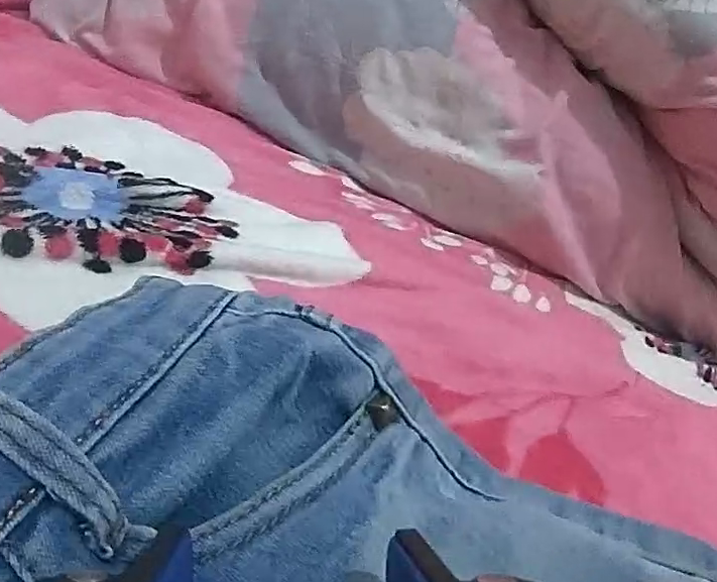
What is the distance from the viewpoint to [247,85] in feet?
1.637

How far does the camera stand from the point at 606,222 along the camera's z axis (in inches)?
19.96

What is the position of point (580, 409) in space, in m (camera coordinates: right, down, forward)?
(0.108, 0.055, 0.350)

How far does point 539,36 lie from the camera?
0.502 metres

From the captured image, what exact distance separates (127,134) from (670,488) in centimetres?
33.1

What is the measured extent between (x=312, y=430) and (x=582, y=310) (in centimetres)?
32.4

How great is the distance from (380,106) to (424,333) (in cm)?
20.8

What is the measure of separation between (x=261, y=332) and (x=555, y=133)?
1.112 ft

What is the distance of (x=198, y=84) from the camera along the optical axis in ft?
1.652

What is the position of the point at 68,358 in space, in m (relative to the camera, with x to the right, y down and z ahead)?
(-0.072, 0.016, 0.177)

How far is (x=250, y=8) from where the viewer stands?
0.495 meters

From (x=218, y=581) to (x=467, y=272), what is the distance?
1.042ft

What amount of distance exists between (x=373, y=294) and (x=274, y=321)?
12.7cm

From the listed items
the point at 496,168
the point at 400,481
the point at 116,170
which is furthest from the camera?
the point at 496,168

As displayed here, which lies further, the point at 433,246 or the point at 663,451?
the point at 433,246

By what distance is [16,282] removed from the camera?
9.29 inches

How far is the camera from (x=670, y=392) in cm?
43.5

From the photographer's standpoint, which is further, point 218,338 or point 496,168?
point 496,168

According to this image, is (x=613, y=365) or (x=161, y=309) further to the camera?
(x=613, y=365)

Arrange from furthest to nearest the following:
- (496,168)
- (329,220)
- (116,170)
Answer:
(496,168) → (329,220) → (116,170)

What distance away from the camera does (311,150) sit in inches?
19.80

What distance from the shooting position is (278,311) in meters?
0.238

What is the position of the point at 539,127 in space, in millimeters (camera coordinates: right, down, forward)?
(123, -111, 492)
